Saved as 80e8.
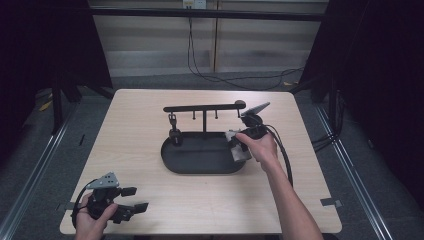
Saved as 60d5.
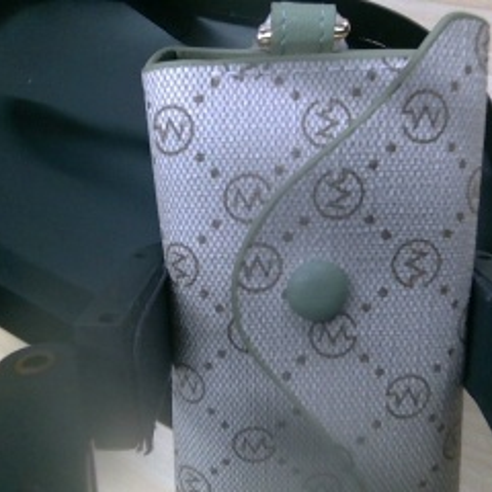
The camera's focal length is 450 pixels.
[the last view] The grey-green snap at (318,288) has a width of 1.0 cm.
